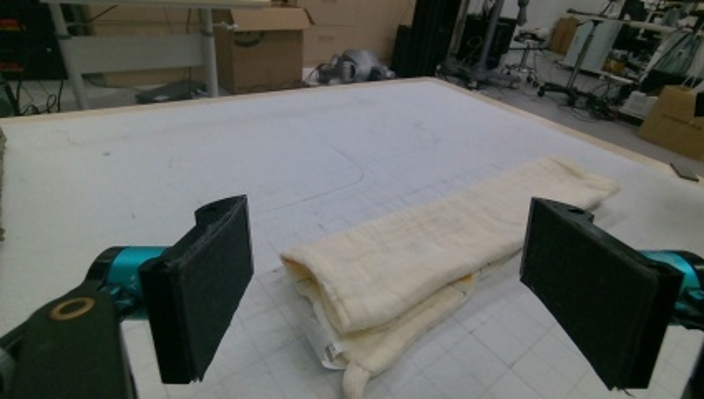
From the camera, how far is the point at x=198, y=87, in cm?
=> Its depth is about 222.1 centimeters.
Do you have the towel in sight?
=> Yes
